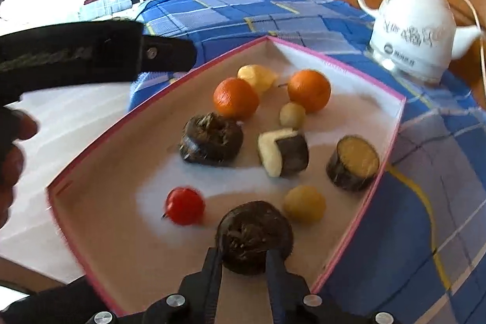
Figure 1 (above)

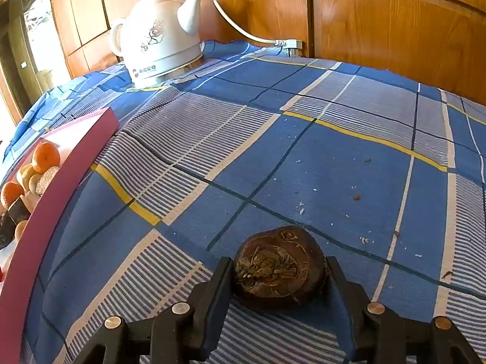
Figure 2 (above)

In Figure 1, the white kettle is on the right.
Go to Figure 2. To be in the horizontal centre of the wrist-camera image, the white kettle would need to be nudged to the right.
